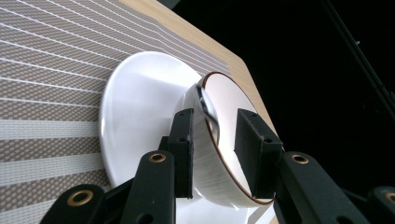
The spoon at x=208, y=112 — depth? Roughly is fine.
0.12 m.

In terms of distance from the camera, does the surface at x=116, y=213 exceed the surface at x=161, y=133? Yes or no?
No.

How far is the surface at x=142, y=173 from where the picture was taken? Roughly is fine.
0.06 m.

Length of the straight line joining the spoon at x=208, y=112 and the surface at x=116, y=213? Roughly is fine.
0.08 m.

